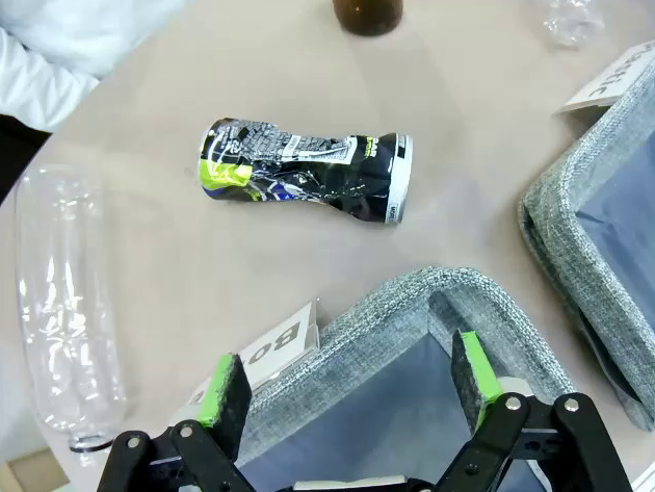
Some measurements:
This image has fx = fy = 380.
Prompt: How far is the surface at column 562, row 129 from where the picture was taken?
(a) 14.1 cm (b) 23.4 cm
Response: b

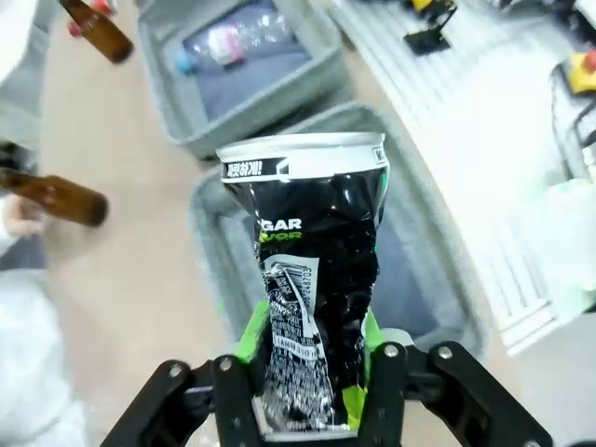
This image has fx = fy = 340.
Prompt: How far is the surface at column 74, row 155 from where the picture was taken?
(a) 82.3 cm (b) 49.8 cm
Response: b

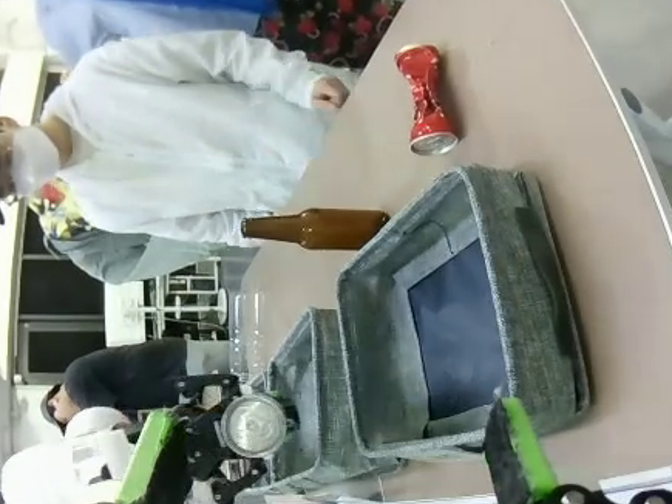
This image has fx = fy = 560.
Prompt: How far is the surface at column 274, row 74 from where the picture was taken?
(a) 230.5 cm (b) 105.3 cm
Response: b

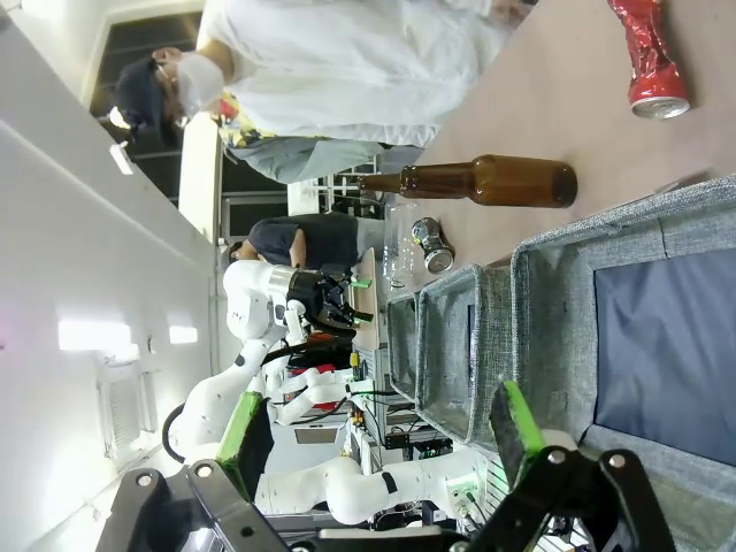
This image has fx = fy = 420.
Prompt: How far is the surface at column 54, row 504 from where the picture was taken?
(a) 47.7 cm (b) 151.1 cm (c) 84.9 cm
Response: b

